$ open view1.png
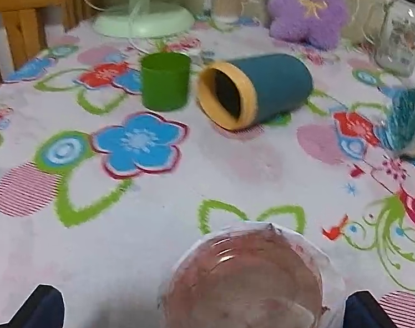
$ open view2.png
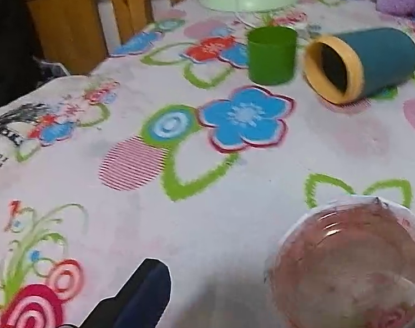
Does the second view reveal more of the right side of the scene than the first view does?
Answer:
no
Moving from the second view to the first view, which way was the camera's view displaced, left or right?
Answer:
right
